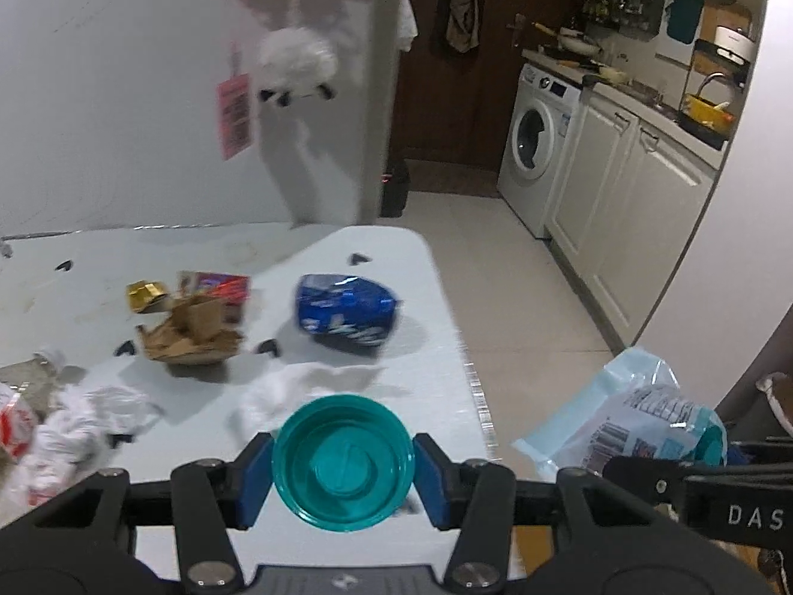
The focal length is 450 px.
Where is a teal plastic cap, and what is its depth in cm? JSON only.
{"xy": [342, 460], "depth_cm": 14.5}
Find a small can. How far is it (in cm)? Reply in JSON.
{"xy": [356, 309], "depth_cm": 43.5}
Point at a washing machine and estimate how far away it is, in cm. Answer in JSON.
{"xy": [546, 103], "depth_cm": 182.5}
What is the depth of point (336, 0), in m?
0.411
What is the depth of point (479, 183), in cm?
256.9
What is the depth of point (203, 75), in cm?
46.6
